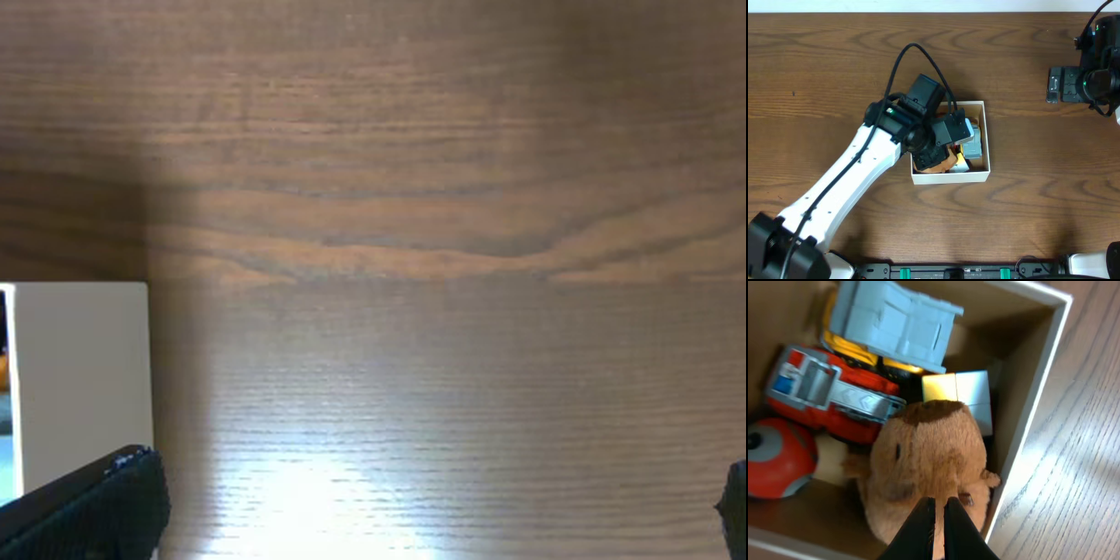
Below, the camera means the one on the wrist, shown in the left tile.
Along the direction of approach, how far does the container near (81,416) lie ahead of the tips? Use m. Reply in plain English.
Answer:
I'd say 0.136 m.
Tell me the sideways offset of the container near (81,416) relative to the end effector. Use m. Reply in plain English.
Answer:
0.156 m to the left, more or less.
